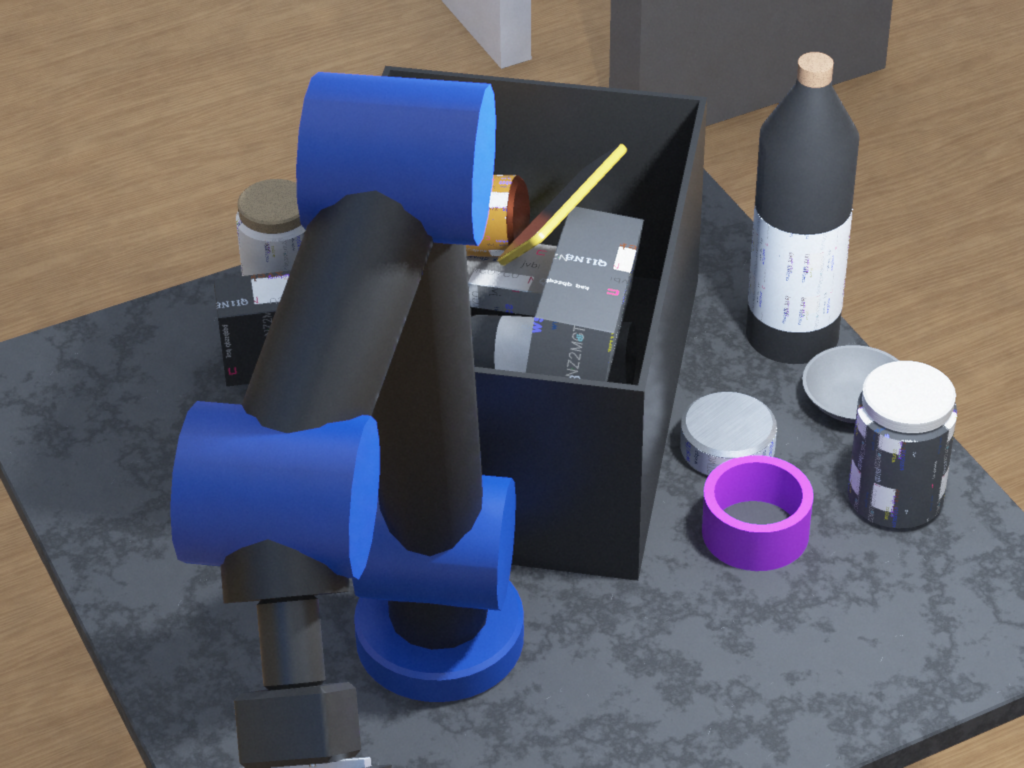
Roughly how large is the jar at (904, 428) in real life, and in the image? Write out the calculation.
Real size ≈ 14.6 cm
Opposite edges: (893, 527), (912, 362)
Size in the image = √((912 - 893)² + (527 - 362)²) = 166 px
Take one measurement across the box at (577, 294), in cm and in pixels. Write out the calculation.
Real size ≈ 7.0 cm
Opposite edges: (544, 286), (625, 306)
Size in the image = √((625 - 544)² + (306 - 286)²) = 83 px
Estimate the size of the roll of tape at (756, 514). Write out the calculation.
Real size ≈ 10.3 cm
Opposite edges: (753, 570), (761, 456)
Size in the image = √((761 - 753)² + (570 - 456)²) = 114 px
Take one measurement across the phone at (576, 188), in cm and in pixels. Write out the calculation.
Real size ≈ 15.3 cm
Opposite edges: (504, 265), (619, 144)
Size in the image = √((619 - 504)² + (265 - 144)²) = 167 px
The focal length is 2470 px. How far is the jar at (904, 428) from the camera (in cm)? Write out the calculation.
Depth = focal length · real size / size in the image = 2470 · 14.6 / 166 = 217.2 cm
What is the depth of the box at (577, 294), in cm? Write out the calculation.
Depth = focal length · real size / size in the image = 2470 · 7.0 / 83 = 208.3 cm
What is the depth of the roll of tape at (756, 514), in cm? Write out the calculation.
Depth = focal length · real size / size in the image = 2470 · 10.3 / 114 = 223.2 cm
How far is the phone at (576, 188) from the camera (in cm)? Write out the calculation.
Depth = focal length · real size / size in the image = 2470 · 15.3 / 167 = 226.3 cm
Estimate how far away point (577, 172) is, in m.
2.32
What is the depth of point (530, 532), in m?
2.09
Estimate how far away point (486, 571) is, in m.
1.92
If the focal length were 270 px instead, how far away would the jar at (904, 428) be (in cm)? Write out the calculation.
Depth = focal length · real size / size in the image = 270 · 14.6 / 166 = 23.7 cm
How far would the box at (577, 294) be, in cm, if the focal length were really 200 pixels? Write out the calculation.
Depth = focal length · real size / size in the image = 200 · 7.0 / 83 = 16.9 cm
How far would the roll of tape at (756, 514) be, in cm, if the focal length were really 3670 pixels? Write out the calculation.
Depth = focal length · real size / size in the image = 3670 · 10.3 / 114 = 331.6 cm
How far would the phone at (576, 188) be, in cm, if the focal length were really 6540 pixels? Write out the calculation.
Depth = focal length · real size / size in the image = 6540 · 15.3 / 167 = 599.2 cm
